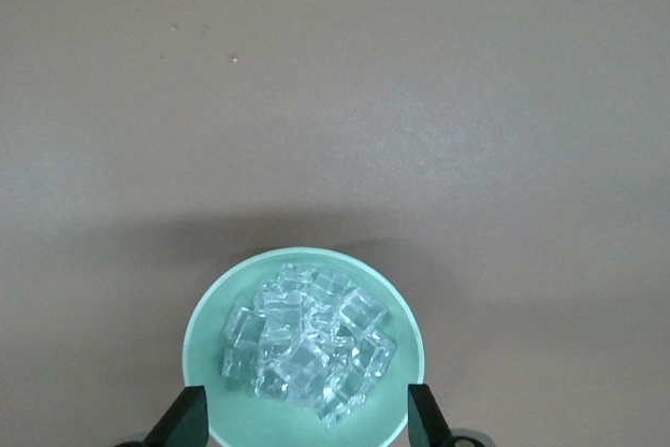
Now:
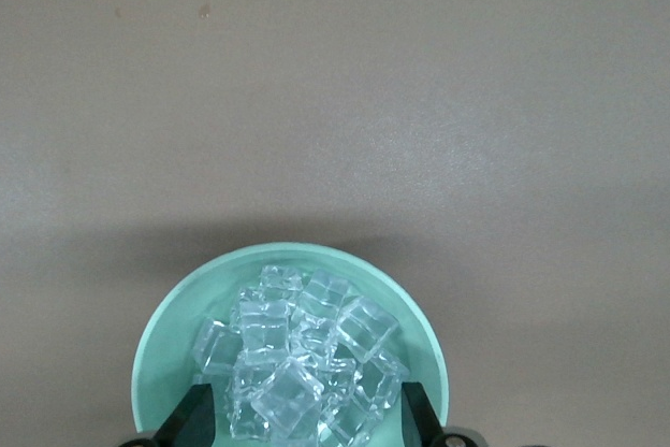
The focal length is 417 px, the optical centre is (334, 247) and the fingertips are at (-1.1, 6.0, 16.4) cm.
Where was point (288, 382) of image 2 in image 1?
[301, 354]
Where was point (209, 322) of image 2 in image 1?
[238, 308]
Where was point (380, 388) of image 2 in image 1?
[373, 360]
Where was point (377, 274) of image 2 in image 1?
[371, 272]
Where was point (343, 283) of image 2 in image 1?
[344, 277]
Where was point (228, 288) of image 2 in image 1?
[252, 281]
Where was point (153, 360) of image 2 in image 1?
[196, 337]
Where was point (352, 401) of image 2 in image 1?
[351, 371]
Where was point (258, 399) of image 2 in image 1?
[278, 366]
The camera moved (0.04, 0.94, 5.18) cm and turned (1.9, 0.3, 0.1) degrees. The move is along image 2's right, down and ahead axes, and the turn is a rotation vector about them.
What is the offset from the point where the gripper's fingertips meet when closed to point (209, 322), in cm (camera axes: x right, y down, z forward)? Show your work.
In image 1: (238, 308)
Lens distortion: small
With the camera's turn undone = (238, 308) rotated by (-1.9, -0.3, -0.1) degrees = (235, 322)
Parallax in x = 235 - 209 = 26 px
Pixels from centre = 235 - 334 = -99 px
Depth = (focal length · move right - pixels from centre · move ahead) / parallax = (417 · 0.04 - (-99) · 5.18) / 26 = (16.68 - (-512.82)) / 26 = 529.5 / 26 = 20.4 cm
Right of the camera = (x - centre x) · depth / focal length = (209 - 334) · 20.4 / 417 = -6.1 cm
Down from the camera = (y - centre y) · depth / focal length = (322 - 247) · 20.4 / 417 = 3.7 cm
From the fingertips = (right, down, depth) - fingertips = (-6.1, 3.7, 20.4) - (-1.1, 6.0, 16.4) = (-5.0, -2.3, 4.0) cm
Is that point where the fingertips would close? no
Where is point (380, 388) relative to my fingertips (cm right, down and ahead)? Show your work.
In image 1: (373, 360)
Lens distortion: small
With the camera's turn undone = (373, 360) rotated by (-1.9, -0.3, -0.1) degrees = (371, 375)
Parallax in y = 375 - 388 = -13 px
Pixels from centre = 375 - 247 = 128 px
Depth = (focal length · move down - pixels from centre · move ahead) / parallax = (417 · 0.94 - 128 · 5.18) / (-13) = (391.98 - 663.04) / (-13) = -271.06 / (-13) = 20.9 cm
Right of the camera = (x - centre x) · depth / focal length = (380 - 334) · 20.9 / 417 = 2.3 cm
Down from the camera = (y - centre y) · depth / focal length = (388 - 247) · 20.9 / 417 = 7.1 cm
From the fingertips = (right, down, depth) - fingertips = (2.3, 7.1, 20.9) - (-1.1, 6.0, 16.4) = (3.4, 1.1, 4.5) cm
Is that point where the fingertips would close? no
